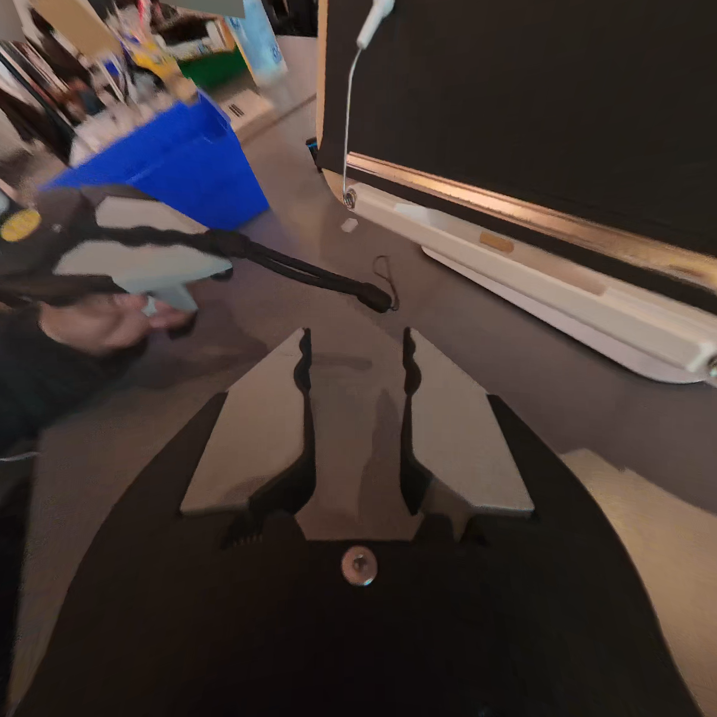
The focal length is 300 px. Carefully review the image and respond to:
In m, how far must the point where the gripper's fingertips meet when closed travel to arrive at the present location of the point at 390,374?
0.083

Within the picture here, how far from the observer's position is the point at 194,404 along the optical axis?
0.888ft

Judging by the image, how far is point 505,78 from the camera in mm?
123

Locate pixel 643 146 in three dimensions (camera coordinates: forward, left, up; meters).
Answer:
(0.100, -0.095, 0.070)

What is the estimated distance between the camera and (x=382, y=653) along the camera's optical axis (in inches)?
1.60

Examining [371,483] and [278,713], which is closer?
[278,713]

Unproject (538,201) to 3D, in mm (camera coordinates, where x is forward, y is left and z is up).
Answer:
(128, -76, 67)

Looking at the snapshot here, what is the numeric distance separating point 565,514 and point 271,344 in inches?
10.11

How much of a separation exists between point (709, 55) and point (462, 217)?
0.277 feet

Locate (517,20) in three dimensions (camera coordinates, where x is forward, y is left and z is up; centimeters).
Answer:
(11.5, -6.0, 12.9)

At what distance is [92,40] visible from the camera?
1.249m

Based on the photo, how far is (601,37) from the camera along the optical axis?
0.326 ft

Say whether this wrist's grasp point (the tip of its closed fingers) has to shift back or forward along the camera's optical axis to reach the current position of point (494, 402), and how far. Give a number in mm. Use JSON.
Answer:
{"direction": "back", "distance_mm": 63}

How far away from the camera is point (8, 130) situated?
14.058ft

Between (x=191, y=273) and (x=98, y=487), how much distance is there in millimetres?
219

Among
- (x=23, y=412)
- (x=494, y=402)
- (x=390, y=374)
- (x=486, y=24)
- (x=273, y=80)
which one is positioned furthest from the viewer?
(x=273, y=80)

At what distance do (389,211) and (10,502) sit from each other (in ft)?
1.372

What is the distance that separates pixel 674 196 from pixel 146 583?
0.173 meters

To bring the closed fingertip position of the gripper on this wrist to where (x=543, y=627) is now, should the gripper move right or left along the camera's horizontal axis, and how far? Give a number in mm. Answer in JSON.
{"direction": "right", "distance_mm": 27}

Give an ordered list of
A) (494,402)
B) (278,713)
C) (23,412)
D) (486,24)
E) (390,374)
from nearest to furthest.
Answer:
(278,713) → (494,402) → (486,24) → (390,374) → (23,412)

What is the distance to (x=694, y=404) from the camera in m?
0.163

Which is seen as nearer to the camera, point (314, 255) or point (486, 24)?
point (486, 24)

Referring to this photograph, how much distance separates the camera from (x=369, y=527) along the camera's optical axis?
180 mm

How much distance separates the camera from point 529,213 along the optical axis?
0.131m

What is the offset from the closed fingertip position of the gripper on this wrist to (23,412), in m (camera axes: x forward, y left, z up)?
(0.128, 0.312, -0.065)

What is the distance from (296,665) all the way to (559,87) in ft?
0.584

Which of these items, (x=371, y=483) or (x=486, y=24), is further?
(x=371, y=483)
